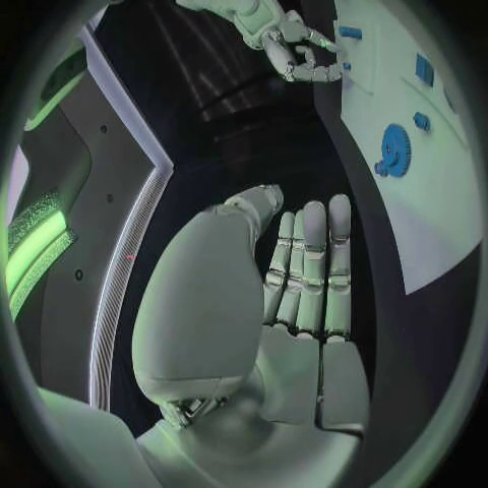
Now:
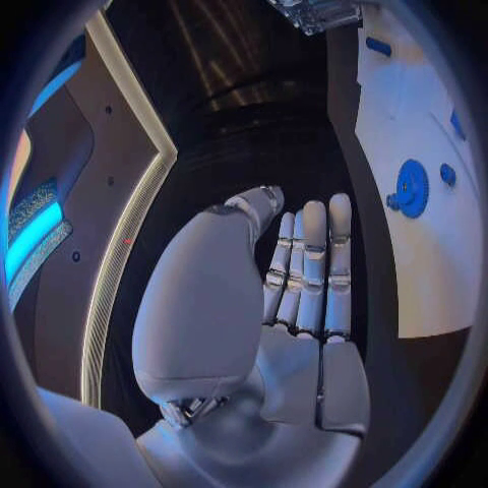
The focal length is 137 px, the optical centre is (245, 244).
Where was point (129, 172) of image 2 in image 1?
[127, 188]
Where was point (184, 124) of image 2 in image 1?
[178, 137]
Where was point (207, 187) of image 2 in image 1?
[205, 195]
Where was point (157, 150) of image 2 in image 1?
[153, 165]
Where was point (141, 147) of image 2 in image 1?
[138, 163]
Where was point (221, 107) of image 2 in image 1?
[212, 117]
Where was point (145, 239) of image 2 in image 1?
[147, 252]
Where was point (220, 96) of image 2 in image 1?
[210, 106]
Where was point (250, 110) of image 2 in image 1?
[241, 116]
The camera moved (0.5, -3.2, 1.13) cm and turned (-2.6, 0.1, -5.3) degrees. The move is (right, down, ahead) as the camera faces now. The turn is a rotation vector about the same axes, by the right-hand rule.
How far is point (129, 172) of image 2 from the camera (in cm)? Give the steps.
In image 1: (127, 188)
Lens distortion: too large to triangulate
Depth by eye ≈ 101.1 cm
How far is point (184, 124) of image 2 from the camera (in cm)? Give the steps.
In image 1: (178, 137)
Lens distortion: too large to triangulate
Depth by eye ≈ 127.7 cm
